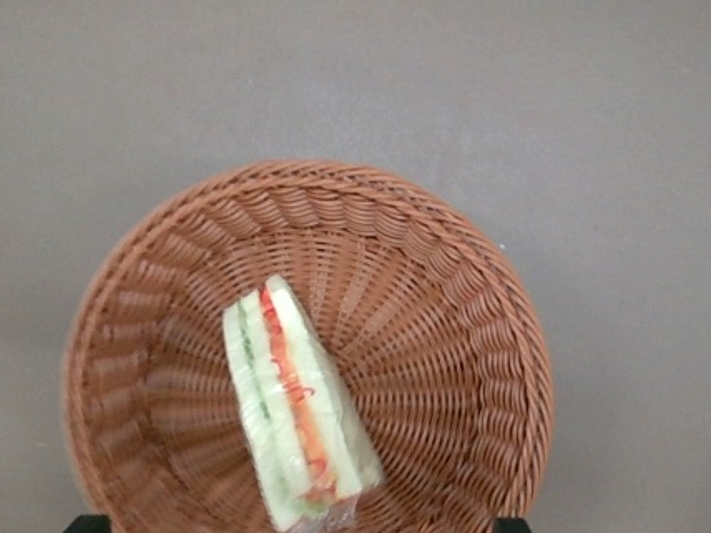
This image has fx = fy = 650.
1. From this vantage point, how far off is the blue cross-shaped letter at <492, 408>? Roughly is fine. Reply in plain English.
I don't see the blue cross-shaped letter anywhere in the frame.
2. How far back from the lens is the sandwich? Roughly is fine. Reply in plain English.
Its depth is about 33 cm.
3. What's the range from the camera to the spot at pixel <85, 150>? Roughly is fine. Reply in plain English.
Approximately 43 cm.
